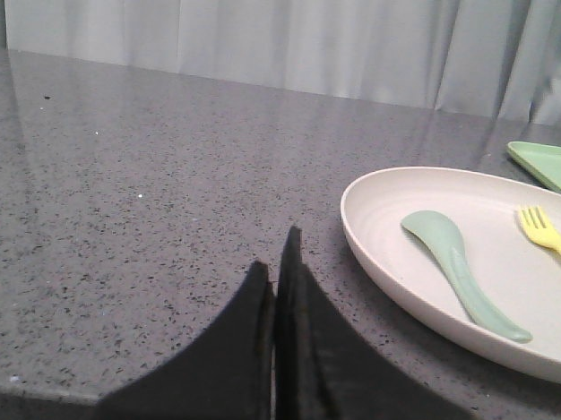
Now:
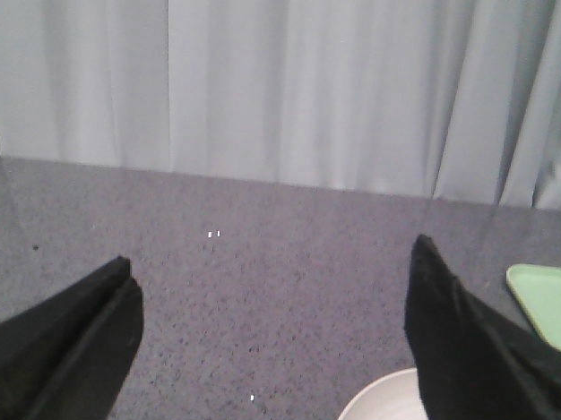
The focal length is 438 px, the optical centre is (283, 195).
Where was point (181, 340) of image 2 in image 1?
[195, 157]
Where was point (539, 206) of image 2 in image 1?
[536, 121]
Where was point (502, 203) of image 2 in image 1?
[501, 116]
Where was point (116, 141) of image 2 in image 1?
[124, 38]
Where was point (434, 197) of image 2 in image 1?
[436, 108]
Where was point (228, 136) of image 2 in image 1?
[236, 38]
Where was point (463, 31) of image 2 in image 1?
out of view
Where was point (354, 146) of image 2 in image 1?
[360, 52]
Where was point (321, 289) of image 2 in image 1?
[329, 144]
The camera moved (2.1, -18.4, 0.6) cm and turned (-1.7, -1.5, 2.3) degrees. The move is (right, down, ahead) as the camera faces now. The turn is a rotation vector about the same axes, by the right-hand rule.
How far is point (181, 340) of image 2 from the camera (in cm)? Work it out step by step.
In image 1: (195, 157)
Lens distortion: small
Corrected for the turn = (195, 157) rotated by (1.7, 1.5, -2.3) degrees = (205, 147)
Parallax in y = 147 - 340 = -193 px
Pixels from centre = 147 - 195 = -48 px
Depth = (focal length · move down - pixels from centre · move ahead) / parallax = (438 · (-18.4) - (-48) · 0.6) / (-193) = (-8059.2 - (-28.8)) / (-193) = -8030.4 / (-193) = 41.6 cm
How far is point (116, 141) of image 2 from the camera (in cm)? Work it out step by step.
In image 1: (124, 38)
Lens distortion: small
Corrected for the turn = (124, 38) rotated by (1.7, 1.5, -2.3) degrees = (129, 31)
Parallax in y = 31 - 141 = -110 px
Pixels from centre = 31 - 195 = -164 px
Depth = (focal length · move down - pixels from centre · move ahead) / parallax = (438 · (-18.4) - (-164) · 0.6) / (-110) = (-8059.2 - (-98.4)) / (-110) = -7960.8 / (-110) = 72.4 cm
